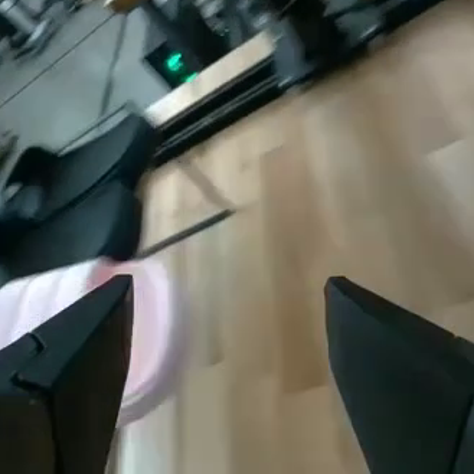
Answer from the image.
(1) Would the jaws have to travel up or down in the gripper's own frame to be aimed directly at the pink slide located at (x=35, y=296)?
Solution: down
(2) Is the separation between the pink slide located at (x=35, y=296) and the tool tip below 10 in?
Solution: yes
